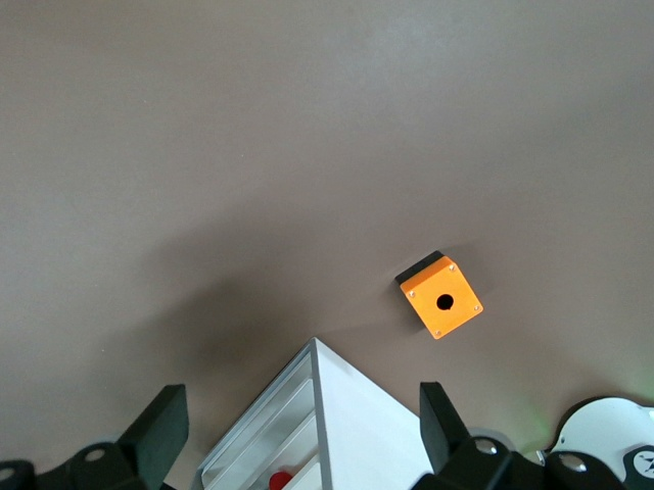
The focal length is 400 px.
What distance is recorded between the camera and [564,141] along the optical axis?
0.51 meters

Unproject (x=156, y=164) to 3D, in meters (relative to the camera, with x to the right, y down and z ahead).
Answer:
(-0.215, -0.102, 0.490)

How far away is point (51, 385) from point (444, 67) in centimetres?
68.4

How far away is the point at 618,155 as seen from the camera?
20.22 inches

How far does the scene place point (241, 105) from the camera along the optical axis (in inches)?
18.82

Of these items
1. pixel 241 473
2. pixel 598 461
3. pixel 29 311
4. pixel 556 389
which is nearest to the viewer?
pixel 598 461

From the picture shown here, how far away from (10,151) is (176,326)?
11.62 inches

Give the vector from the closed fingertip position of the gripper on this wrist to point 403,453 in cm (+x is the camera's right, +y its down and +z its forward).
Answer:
(9.4, 17.4, 27.9)

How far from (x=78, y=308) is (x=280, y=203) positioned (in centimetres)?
31.2

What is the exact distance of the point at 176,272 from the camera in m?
0.53

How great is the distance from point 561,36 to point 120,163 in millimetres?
562

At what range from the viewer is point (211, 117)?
480mm

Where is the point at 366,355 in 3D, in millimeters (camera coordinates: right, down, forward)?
(53, 157, 570)

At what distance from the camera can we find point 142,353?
0.55 metres

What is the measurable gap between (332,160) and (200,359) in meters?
0.33

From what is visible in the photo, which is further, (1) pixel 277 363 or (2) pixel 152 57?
(1) pixel 277 363

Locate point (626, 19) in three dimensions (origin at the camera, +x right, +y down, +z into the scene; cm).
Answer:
(35.7, -27.3, 47.2)

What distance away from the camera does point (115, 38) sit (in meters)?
0.45

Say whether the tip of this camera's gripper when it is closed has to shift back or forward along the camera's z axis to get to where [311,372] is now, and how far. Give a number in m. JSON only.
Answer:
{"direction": "forward", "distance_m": 0.325}

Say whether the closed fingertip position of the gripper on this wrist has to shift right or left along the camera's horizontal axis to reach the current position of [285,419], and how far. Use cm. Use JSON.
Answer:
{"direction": "left", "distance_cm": 4.0}

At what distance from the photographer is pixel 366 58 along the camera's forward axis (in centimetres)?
47.1

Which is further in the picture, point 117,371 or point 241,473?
point 117,371

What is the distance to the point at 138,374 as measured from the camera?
0.56m

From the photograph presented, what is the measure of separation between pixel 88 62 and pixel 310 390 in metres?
0.46

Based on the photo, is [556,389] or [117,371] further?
[556,389]

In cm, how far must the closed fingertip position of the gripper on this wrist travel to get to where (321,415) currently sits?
24.2

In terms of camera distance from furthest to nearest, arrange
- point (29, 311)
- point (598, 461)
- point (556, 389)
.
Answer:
point (556, 389), point (29, 311), point (598, 461)
